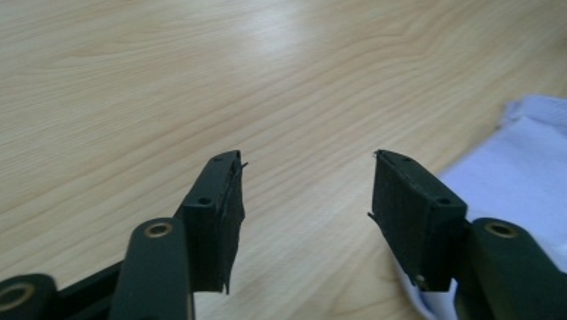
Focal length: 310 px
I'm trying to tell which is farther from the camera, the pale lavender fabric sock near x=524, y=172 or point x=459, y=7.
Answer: I'd go with point x=459, y=7.
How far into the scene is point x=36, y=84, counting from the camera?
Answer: Estimated at 20.4 centimetres.
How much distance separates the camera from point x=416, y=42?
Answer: It's roughly 24.3 centimetres from the lens.
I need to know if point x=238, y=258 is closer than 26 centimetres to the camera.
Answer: yes
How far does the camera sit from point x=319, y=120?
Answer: It's about 19.7 centimetres away.
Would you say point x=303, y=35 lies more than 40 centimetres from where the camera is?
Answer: no
